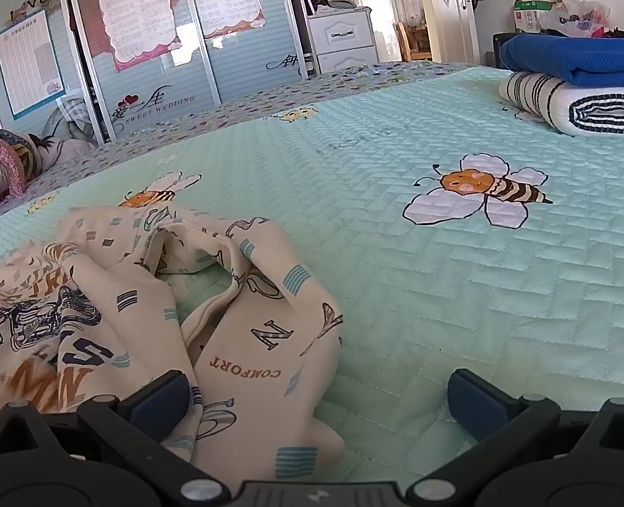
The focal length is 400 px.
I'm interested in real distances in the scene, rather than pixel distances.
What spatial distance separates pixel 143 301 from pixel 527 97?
480 mm

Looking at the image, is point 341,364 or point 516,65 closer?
point 341,364

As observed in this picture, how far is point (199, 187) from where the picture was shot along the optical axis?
1.416ft

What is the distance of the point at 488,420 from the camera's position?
0.090 metres

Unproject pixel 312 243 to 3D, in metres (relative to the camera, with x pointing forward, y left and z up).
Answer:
(0.245, 0.000, 0.006)

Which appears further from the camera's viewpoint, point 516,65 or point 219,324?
point 516,65

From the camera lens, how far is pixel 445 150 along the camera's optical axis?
35.5cm

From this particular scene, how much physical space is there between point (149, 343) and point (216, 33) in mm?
2286

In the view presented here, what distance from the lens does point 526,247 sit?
190 millimetres

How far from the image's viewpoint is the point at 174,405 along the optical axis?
0.107m

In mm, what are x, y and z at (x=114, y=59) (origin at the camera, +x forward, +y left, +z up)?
(1879, 1133, 1131)

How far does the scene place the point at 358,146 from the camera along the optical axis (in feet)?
1.397

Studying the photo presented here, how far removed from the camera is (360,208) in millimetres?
277

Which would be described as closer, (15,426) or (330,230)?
(15,426)

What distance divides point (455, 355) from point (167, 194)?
1.291ft

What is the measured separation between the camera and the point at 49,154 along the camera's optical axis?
137.6 cm

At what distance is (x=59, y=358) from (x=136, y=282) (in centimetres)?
5.3

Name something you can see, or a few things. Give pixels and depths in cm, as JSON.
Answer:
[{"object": "cream printed garment", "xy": [118, 306], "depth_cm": 17.2}, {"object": "mint quilted bedspread", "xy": [505, 280], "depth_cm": 17.2}]
